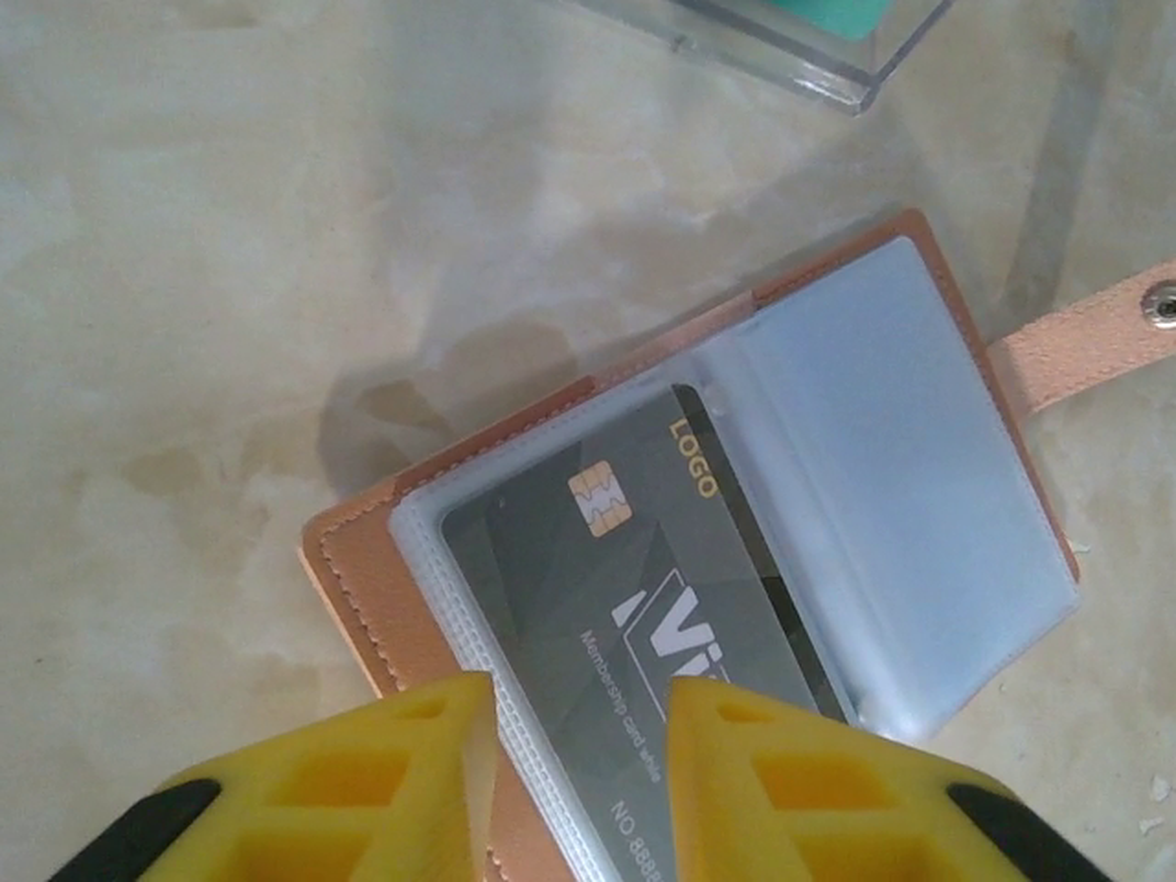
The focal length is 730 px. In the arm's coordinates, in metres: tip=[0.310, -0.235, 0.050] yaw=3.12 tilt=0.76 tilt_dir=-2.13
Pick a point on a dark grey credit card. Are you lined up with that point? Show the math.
Dark grey credit card: pixel (618, 568)
Spot straight below the gripper: (517, 686)
Offset right in the image: about 0.018 m
Offset up in the image: about 0.018 m
Image right, in the arm's axes = (cos(yaw), sin(yaw)) = (cos(3.12), sin(3.12)) = (-1.000, 0.022)
Image up, in the arm's axes = (-sin(yaw), cos(yaw)) = (-0.022, -1.000)
Move = offset right * image right + offset up * image up = 0.018 * (-1.000, 0.022) + 0.018 * (-0.022, -1.000) = (-0.018, -0.018) m
Target = tip + move = (0.310, -0.235) + (-0.018, -0.018) = (0.292, -0.253) m
Distance to move = sqrt((-0.018)^2 + (-0.018)^2) = 0.025 m
Lined up (within 0.02 m)? 0.025 >= 0.02, so no
